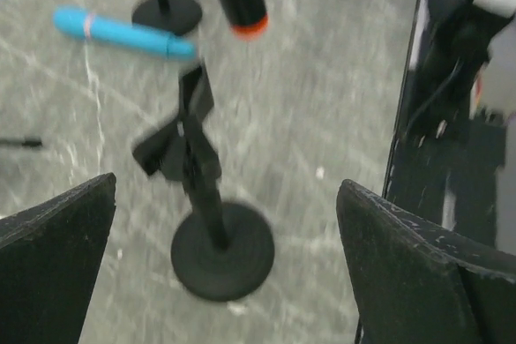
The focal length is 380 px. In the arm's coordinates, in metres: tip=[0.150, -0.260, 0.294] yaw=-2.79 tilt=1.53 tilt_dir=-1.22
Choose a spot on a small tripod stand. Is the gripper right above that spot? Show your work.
Small tripod stand: pixel (221, 242)
Spot straight below the gripper: (254, 326)
Error right in the picture ≈ -0.030 m
Error up in the picture ≈ 0.070 m
Picture right, in the arm's axes = (cos(yaw), sin(yaw)) = (cos(-2.79), sin(-2.79)) = (-0.939, -0.344)
Picture up, in the arm's axes = (-sin(yaw), cos(yaw)) = (0.344, -0.939)
Move = error right · picture right + error up · picture up = -0.030 · (-0.939, -0.344) + 0.070 · (0.344, -0.939) = (0.052, -0.055) m
Goal = tip + move = (0.150, -0.260) + (0.052, -0.055) = (0.202, -0.315) m
Length of the move = √(0.052² + (-0.055)²) = 0.076 m
Lined up (within 0.02 m)? 0.076 ≥ 0.02, so no
